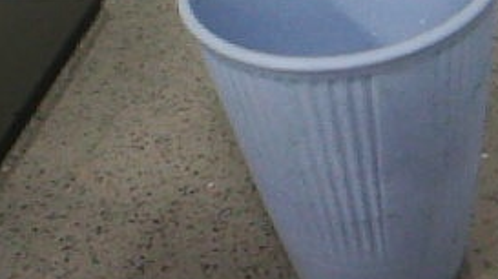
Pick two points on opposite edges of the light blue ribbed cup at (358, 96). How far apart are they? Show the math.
Actual size ≈ 6.9 cm
Edge pixels: (212, 77), (483, 113)
Size in pixels = √((483 − 212)² + (113 − 77)²) = 273 px
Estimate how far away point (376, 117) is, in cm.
20.1
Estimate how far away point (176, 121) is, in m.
0.36
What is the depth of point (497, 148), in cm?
31.4
